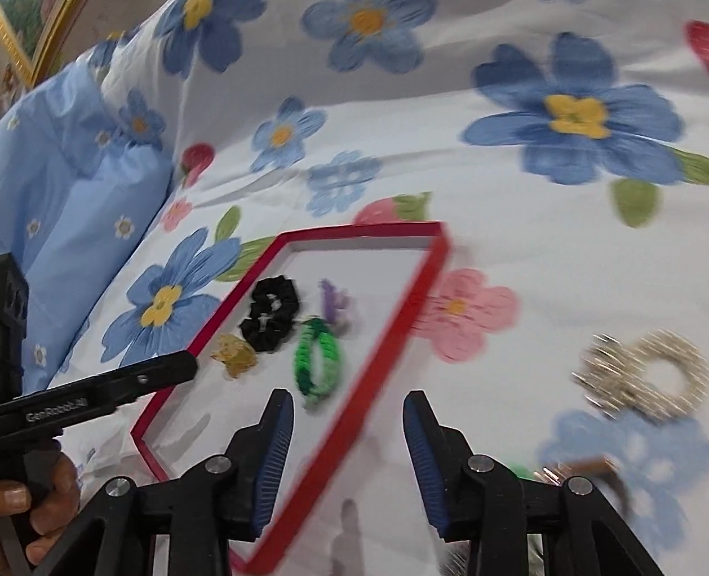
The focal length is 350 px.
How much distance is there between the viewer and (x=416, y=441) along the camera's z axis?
9.5cm

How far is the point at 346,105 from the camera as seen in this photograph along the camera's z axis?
1.521 ft

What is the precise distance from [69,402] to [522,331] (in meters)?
0.257

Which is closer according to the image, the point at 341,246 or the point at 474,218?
the point at 474,218

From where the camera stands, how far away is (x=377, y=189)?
1.284 ft

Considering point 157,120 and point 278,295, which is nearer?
point 278,295

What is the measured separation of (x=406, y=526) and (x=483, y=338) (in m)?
0.129

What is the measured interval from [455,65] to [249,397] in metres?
0.456

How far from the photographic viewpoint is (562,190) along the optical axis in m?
0.265

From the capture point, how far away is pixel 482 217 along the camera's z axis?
289mm

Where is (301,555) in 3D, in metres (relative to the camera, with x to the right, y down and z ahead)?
(-0.030, 0.156, 0.158)

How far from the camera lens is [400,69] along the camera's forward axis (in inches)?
15.89

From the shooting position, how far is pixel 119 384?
138mm

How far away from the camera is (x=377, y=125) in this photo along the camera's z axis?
44.1cm

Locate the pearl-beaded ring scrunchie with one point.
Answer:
(647,376)

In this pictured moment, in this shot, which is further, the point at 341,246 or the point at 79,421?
the point at 341,246

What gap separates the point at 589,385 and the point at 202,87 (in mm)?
680

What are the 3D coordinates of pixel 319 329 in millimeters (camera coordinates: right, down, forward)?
(-28, 33, 275)
